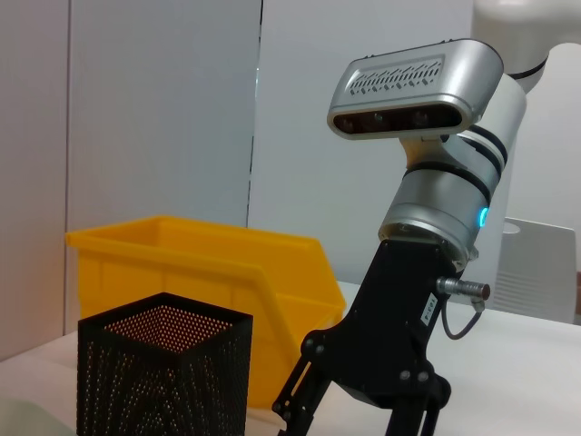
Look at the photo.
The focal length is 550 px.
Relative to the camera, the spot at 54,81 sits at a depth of 20.1 inches.
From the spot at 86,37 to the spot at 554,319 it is 62.6 inches.
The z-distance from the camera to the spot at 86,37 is 21.2 inches.
